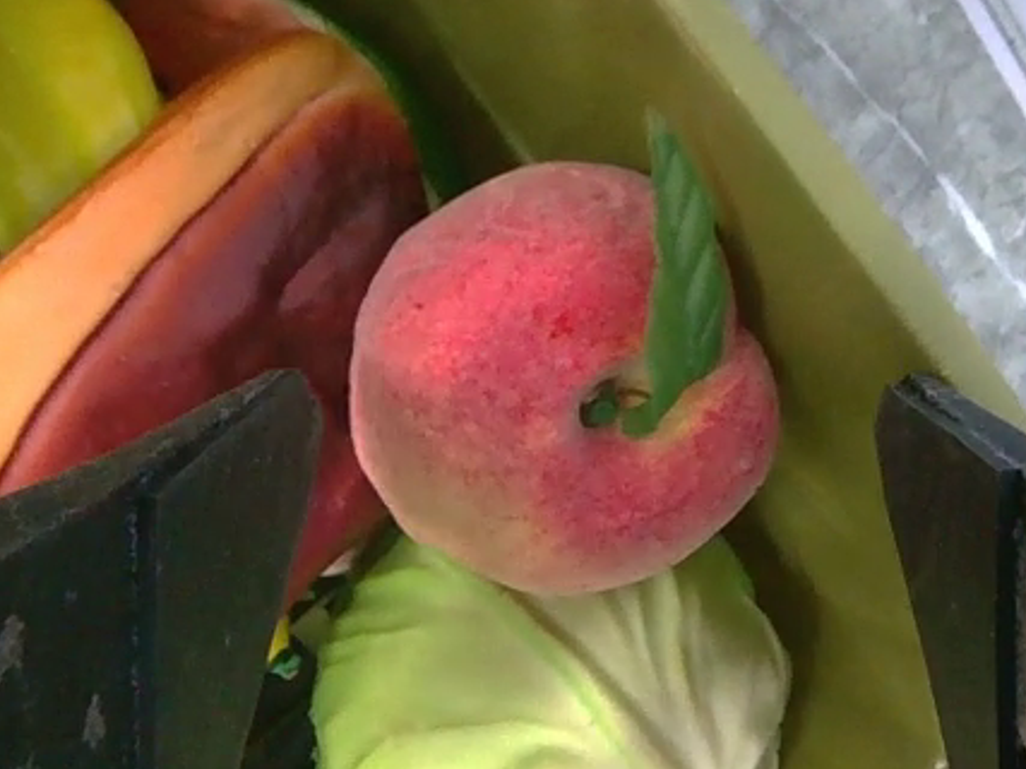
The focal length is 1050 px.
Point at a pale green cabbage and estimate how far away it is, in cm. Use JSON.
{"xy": [541, 724], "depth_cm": 18.3}
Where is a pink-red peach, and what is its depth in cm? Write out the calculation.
Location: (561, 503)
Opposite edges: (432, 216), (666, 565)
Span in pixels = sqrt((666 - 432)^2 + (565 - 216)^2) = 420 px
Actual span: about 6.7 cm
Distance = focal length * actual span / span in pixels = 1050 * 6.7 / 420 = 16.8 cm
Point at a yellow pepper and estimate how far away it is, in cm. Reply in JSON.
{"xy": [10, 44], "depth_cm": 20.1}
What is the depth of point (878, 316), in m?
0.148
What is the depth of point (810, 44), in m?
0.337
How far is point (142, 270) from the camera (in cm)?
18.0
